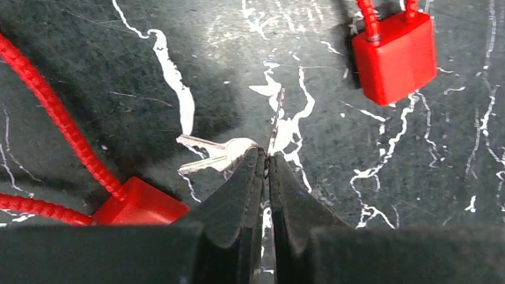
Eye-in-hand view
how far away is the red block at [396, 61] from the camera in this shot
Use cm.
approx. 16.1 centimeters
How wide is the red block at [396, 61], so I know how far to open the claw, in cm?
approx. 3.5 centimeters
